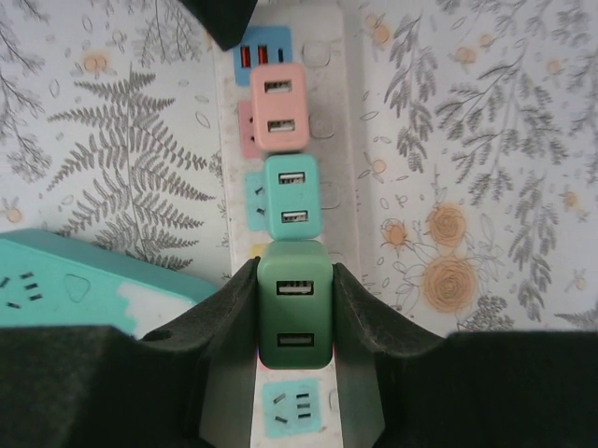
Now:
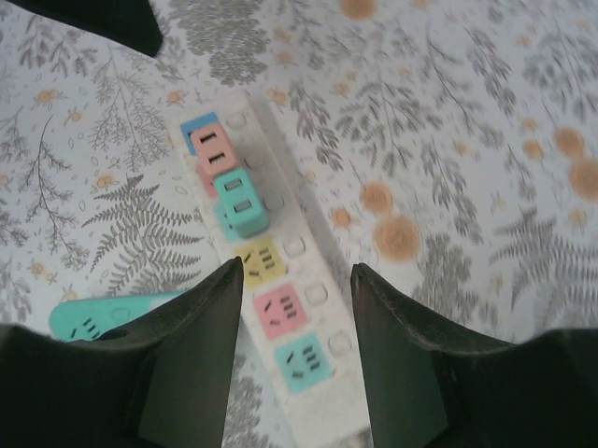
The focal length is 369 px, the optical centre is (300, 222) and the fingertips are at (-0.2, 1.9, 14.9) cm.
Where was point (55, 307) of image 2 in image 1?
out of view
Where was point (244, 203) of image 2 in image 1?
[298, 209]
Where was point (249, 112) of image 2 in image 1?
[340, 49]
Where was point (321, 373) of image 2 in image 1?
[310, 425]
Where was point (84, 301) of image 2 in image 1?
[29, 244]
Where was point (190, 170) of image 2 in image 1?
[227, 106]
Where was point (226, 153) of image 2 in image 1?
[297, 123]
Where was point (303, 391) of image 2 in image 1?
[282, 438]
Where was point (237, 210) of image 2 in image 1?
[285, 219]
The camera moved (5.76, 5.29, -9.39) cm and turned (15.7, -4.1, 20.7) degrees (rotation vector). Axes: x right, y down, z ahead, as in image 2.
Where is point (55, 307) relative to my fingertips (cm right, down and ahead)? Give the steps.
Same point in image 1: out of view, so can't triangulate
Depth by eye ≈ 28.4 cm
Right of the camera ≈ -19.1 cm
Down from the camera ≈ 6.6 cm
Offset = (right, down, depth) - fingertips = (-19.1, 6.6, 28.4) - (-0.2, 1.9, 14.9) = (-18.9, 4.7, 13.5) cm
Between the fingers? no
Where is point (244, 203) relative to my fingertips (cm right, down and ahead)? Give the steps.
Same point in image 1: (298, 209)
Lens distortion: small
With the camera's turn undone = (298, 209) rotated by (-15.7, 4.1, -20.7) degrees = (338, 306)
Parallax in y = 306 - 203 = 103 px
Pixels from centre = 306 - 222 = 84 px
Depth = (focal length × move down - pixels from centre × move ahead) / parallax = (369 × 5.29 - 84 × (-9.39)) / 103 = (1952.01 - (-788.76)) / 103 = 2740.77 / 103 = 26.6 cm
Right of the camera = (x - centre x) × depth / focal length = (244 - 300) × 26.6 / 369 = -4.0 cm
Down from the camera = (y - centre y) × depth / focal length = (203 - 222) × 26.6 / 369 = -1.4 cm
Offset = (right, down, depth) - fingertips = (-4.0, -1.4, 26.6) - (-0.2, 1.9, 14.9) = (-3.8, -3.3, 11.7) cm
Between the fingers? no
